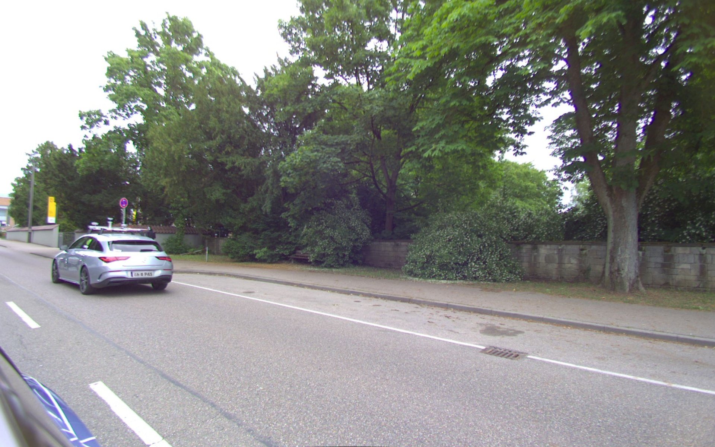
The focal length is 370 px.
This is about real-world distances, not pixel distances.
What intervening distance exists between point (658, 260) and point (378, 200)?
437 inches

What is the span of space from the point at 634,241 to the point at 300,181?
35.5 feet

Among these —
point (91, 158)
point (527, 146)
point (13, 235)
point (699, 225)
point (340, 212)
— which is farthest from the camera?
point (13, 235)

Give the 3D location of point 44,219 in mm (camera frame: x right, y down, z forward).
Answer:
(-34285, -249, 41449)

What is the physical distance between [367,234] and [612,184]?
30.0 feet

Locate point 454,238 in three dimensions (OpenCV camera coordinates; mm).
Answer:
(3403, 508, 12285)

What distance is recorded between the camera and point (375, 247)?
58.3 ft

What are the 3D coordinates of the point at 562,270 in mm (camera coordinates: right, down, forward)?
(7136, 1586, 12569)

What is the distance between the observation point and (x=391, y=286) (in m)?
11.3

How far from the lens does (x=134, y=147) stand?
25.2 metres

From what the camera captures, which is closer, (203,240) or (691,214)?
(691,214)

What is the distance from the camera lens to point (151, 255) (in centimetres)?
787

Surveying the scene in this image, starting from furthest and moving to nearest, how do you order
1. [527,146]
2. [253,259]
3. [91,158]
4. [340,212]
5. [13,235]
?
1. [13,235]
2. [91,158]
3. [253,259]
4. [340,212]
5. [527,146]

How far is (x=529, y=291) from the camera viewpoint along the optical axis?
10.1 meters

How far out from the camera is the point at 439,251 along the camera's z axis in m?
12.2

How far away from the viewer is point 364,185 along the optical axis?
20.1 m

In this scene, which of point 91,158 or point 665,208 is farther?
point 91,158

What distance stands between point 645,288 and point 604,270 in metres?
2.15

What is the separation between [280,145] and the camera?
58.1 feet

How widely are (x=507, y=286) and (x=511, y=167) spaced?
176ft

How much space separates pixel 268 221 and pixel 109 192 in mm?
13476

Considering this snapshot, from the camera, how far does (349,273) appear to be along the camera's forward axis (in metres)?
14.6

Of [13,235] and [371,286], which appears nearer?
[371,286]
